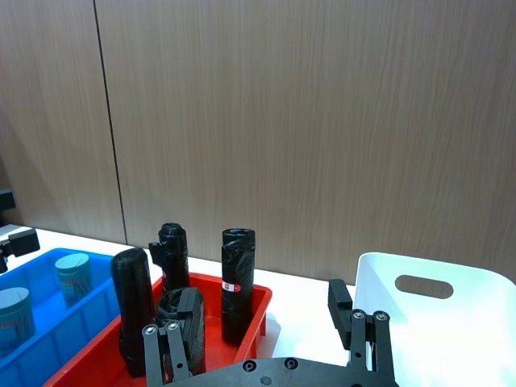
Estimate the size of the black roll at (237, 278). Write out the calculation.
Real span ~ 16.3 cm
Endpoints: (235, 343), (239, 229)
Apparent span = sqrt((239 - 235)**2 + (343 - 229)**2) = 114 px
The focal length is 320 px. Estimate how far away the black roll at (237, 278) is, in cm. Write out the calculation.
Distance = focal length * real span / apparent span = 320 * 16.3 / 114 = 45.8 cm
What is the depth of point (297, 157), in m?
0.558
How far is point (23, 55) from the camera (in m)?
0.663
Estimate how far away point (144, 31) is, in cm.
57.5
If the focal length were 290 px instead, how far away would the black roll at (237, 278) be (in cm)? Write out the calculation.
Distance = focal length * real span / apparent span = 290 * 16.3 / 114 = 41.5 cm
